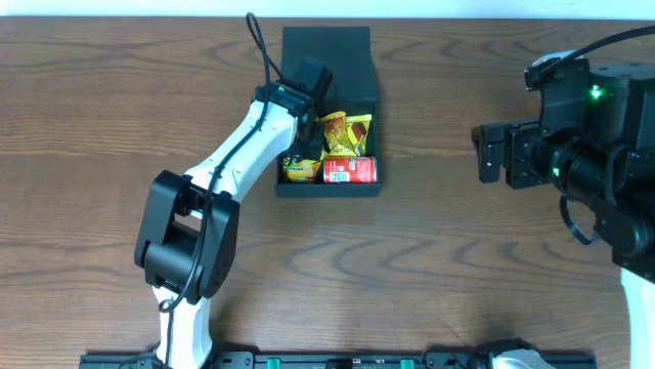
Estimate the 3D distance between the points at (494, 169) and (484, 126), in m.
0.052
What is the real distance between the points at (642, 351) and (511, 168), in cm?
19.5
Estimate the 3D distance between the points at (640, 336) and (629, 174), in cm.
12.8
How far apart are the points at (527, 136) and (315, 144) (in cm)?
41.2
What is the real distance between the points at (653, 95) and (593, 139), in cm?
5.9
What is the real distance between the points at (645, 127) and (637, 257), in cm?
9.5
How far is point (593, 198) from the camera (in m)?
0.392
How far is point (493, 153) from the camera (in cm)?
49.3
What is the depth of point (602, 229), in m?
0.357
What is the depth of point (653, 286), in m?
0.332
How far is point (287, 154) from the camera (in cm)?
81.9
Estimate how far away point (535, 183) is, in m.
0.490
